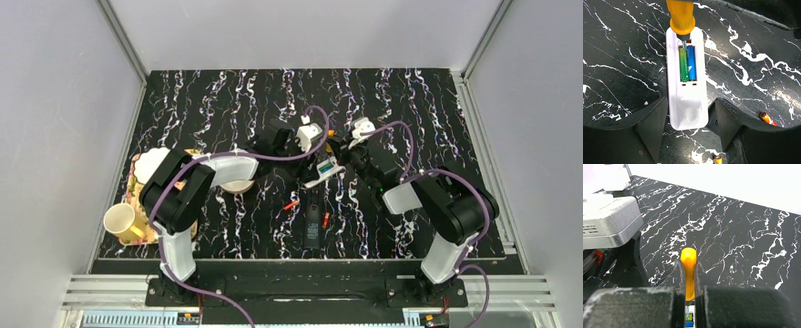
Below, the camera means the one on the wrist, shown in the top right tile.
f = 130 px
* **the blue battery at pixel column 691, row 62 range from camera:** 7in
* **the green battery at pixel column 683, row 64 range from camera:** 7in
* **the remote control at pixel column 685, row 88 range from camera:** 7in
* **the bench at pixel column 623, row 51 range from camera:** 7in
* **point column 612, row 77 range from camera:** 7in
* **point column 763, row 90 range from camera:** 8in
